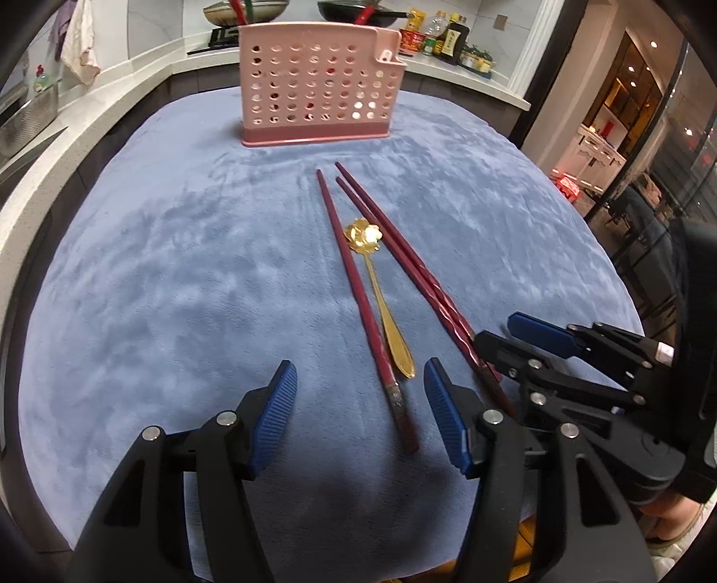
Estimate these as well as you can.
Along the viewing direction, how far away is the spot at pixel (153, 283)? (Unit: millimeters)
~149 millimeters

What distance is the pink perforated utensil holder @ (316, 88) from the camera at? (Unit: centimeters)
~22.7 centimeters

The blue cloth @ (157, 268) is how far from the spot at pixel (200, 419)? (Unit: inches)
~4.3 inches

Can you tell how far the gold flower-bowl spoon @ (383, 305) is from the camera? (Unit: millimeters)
~174 millimeters

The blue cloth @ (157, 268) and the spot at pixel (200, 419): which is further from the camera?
the blue cloth @ (157, 268)

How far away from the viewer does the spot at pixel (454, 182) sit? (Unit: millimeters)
~272 millimeters

